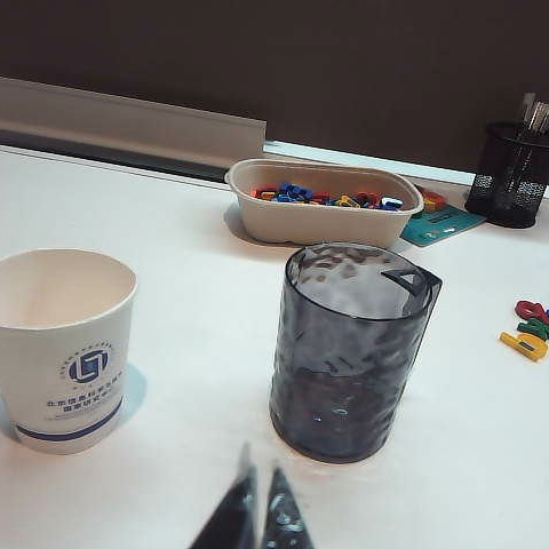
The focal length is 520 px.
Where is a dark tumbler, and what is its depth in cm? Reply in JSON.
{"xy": [351, 349], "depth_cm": 24.0}
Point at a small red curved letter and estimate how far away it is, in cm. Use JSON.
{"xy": [531, 310], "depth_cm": 43.9}
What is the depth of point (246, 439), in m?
0.286
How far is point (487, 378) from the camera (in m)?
0.359
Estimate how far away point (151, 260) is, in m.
0.434
